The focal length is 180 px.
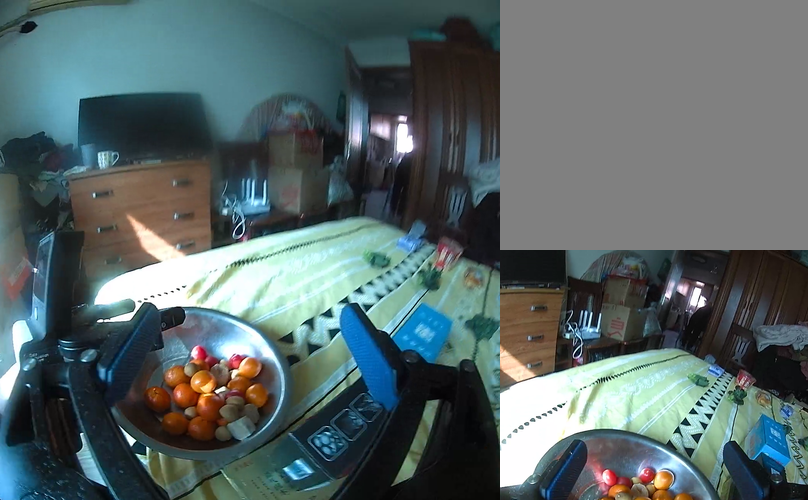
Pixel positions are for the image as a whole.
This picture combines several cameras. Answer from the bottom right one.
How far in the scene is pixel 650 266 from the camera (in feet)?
7.226

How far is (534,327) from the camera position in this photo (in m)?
0.859

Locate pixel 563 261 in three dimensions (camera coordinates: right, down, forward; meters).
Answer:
(-0.696, -0.903, 1.020)

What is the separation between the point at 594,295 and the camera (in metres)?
1.566

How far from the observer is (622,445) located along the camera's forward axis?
303mm

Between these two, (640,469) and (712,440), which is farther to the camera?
(712,440)

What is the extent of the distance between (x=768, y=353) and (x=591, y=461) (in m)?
1.710

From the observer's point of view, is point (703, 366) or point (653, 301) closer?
point (703, 366)

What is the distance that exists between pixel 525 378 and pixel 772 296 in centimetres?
255.2

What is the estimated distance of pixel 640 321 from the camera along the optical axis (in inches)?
72.35

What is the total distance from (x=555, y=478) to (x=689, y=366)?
3.493ft

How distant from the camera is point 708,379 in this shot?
39.12 inches

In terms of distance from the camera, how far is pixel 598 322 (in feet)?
4.742

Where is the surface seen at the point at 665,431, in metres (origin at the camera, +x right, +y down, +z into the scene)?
(0.031, 0.156, 0.468)

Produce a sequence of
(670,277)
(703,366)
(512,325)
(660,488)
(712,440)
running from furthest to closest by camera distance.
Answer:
(670,277) → (703,366) → (512,325) → (712,440) → (660,488)

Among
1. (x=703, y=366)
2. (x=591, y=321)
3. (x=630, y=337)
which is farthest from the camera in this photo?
(x=630, y=337)

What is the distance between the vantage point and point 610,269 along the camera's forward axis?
1.580 m

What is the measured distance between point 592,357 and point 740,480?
1414 millimetres

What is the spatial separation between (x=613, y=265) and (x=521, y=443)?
74.74 inches

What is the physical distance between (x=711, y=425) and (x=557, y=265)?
1.418 m

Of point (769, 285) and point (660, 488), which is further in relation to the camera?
point (769, 285)

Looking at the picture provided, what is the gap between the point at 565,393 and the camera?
456 mm

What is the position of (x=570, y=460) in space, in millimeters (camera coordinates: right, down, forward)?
(-44, 44, 76)
